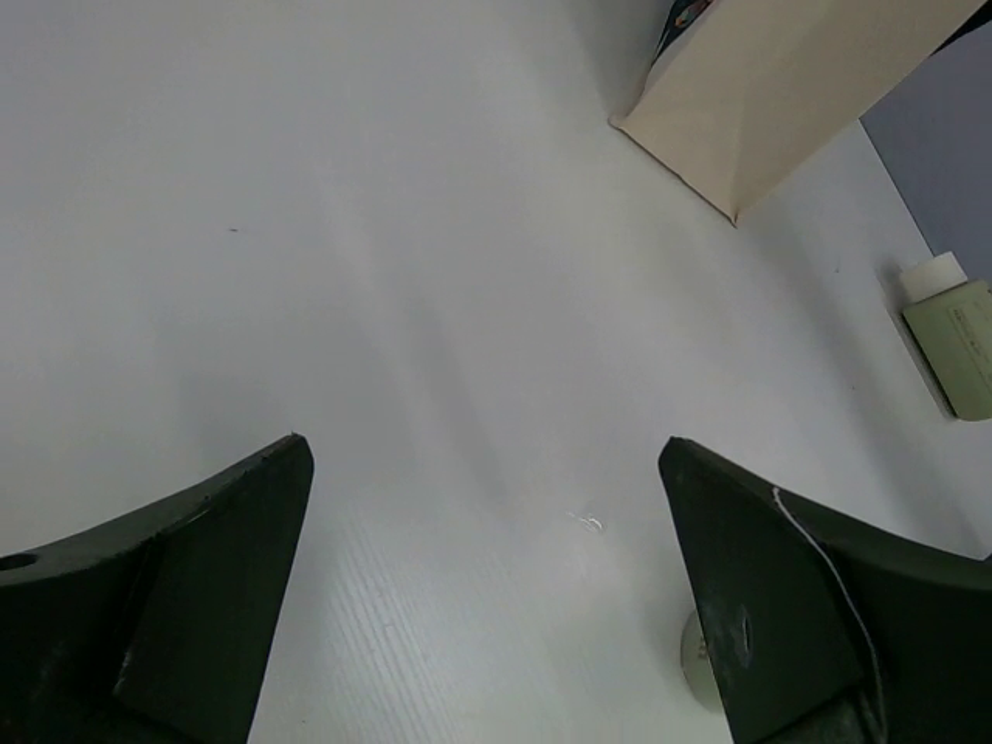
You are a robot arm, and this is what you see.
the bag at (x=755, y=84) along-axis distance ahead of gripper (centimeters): 38.1
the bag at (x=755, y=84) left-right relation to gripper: right
